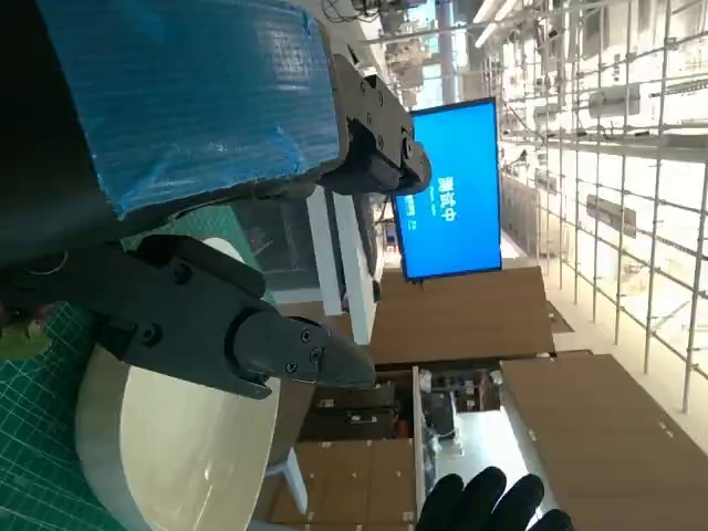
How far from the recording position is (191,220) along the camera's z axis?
1.352 ft

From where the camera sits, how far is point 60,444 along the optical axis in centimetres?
25.3

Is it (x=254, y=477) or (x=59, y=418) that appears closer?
(x=59, y=418)

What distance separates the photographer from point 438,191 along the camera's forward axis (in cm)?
137.8

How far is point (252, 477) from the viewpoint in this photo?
0.39m

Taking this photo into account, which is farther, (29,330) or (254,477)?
(254,477)

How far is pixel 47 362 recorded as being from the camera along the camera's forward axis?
25.0cm

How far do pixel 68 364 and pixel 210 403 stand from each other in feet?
0.56

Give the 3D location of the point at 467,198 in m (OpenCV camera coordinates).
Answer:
(0.364, -0.221, 1.376)

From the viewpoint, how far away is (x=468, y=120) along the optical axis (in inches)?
50.51

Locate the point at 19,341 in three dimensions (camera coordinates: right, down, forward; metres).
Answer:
(-0.170, 0.037, 0.220)

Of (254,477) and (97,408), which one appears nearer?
(97,408)

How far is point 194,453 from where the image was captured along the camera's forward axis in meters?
0.38

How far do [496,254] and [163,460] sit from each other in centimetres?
127.5

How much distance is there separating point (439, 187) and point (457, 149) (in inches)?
4.93

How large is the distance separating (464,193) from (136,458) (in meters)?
1.24

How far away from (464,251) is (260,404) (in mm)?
1133

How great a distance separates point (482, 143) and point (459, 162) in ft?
0.28

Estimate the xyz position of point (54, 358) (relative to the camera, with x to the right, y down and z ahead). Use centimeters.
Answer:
(-17.7, 5.4, 25.5)

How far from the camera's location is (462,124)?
1.29 m

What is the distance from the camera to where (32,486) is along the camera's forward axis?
0.765ft
